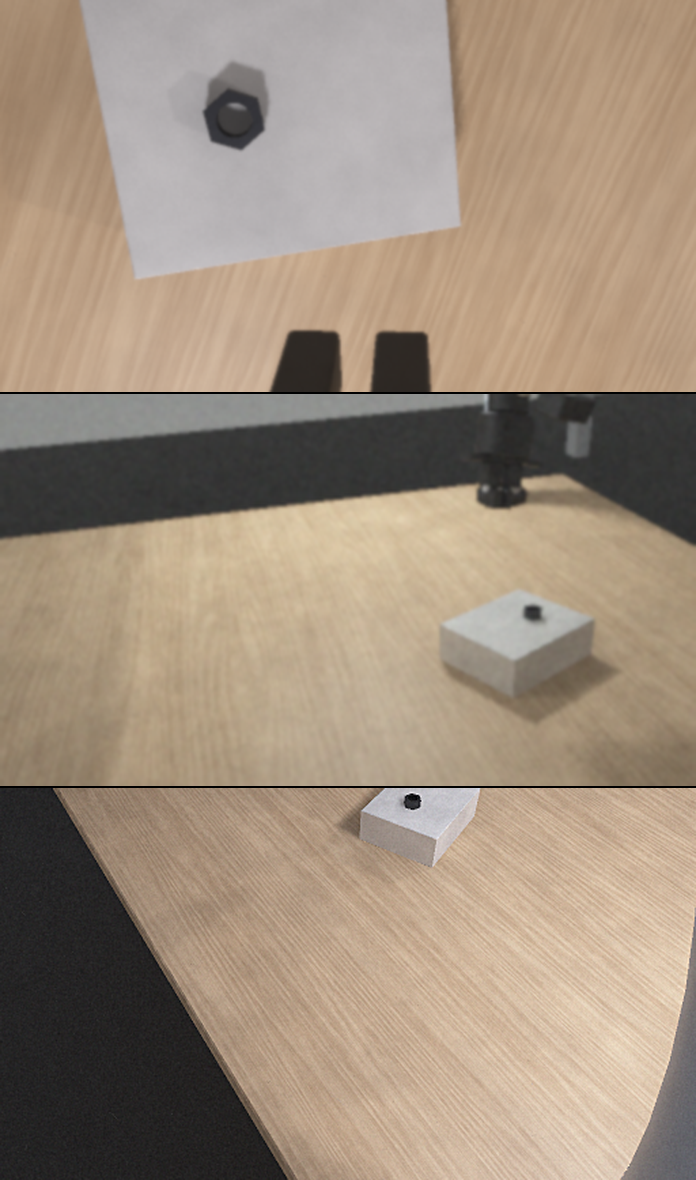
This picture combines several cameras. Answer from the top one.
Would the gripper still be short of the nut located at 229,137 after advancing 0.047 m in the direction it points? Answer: Yep
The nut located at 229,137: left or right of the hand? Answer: To grasp the nut located at 229,137, the jaws have to slide left.
